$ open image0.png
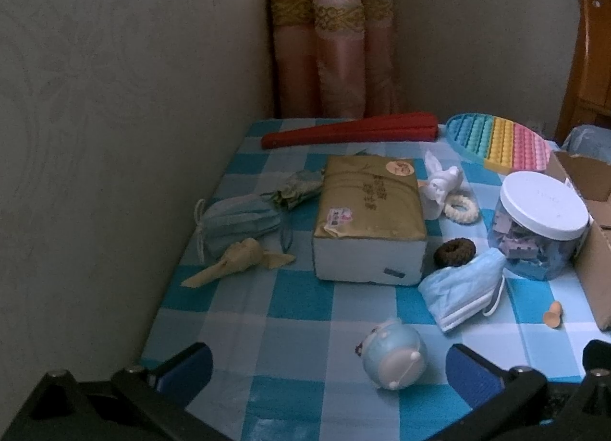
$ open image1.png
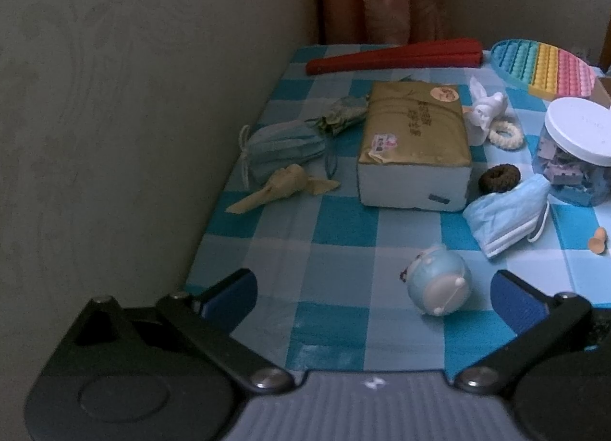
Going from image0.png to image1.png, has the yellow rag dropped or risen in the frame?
risen

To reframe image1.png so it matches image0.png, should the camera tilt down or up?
up

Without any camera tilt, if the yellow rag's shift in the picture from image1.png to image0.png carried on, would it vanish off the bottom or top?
bottom

